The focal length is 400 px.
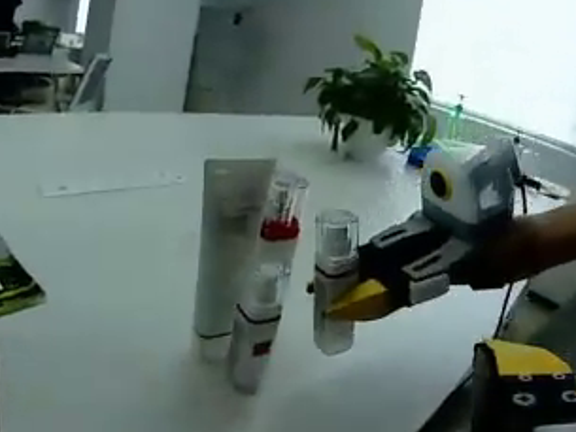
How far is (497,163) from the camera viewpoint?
28.6cm

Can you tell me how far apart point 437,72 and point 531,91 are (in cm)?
66.9

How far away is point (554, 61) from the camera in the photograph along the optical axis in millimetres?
1859

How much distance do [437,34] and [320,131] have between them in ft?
4.829

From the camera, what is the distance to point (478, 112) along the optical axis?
7.464ft

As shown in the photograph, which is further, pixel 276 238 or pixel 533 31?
pixel 533 31

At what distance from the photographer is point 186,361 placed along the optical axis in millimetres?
337

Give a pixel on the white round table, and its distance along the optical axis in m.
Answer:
(80,414), 0.249 m

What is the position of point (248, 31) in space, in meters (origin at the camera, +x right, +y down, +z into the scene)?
(-0.341, -1.703, 3.405)

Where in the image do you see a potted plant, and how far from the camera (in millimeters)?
(380, 102), 1062 millimeters

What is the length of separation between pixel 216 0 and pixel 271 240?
4.050 metres

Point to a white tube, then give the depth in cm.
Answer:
[231,249], 29.8 cm

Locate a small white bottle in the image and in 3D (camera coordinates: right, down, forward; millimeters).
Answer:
(254, 346), at (-24, 100, 295)

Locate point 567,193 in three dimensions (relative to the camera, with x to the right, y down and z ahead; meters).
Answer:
(1.257, -0.056, 1.469)

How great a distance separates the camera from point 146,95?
291.2 cm

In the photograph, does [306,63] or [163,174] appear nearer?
[163,174]

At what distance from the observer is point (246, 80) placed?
3530 millimetres

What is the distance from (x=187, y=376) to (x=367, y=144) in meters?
0.927

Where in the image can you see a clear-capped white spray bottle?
[335,282]

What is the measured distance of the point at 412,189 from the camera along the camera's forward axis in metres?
1.018

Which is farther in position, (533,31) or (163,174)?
(533,31)

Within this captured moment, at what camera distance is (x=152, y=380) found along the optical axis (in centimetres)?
30.6
